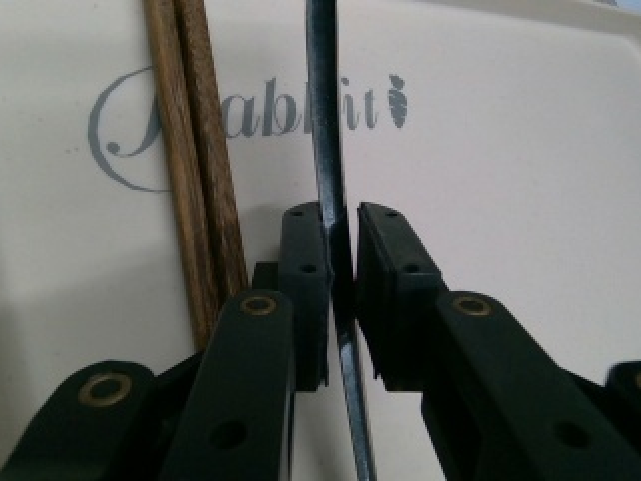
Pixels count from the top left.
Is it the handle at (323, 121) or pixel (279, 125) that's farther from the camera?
Of the handle at (323, 121) and pixel (279, 125), the more distant from the viewpoint is pixel (279, 125).
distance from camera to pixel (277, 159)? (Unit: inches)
The depth at pixel (277, 159) is 4.5 in.
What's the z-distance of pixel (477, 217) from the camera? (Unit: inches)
Looking through the camera, pixel (477, 217) is about 6.1 in away.
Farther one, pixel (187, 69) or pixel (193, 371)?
Between pixel (193, 371) and pixel (187, 69), the one that lies farther from the camera is pixel (187, 69).
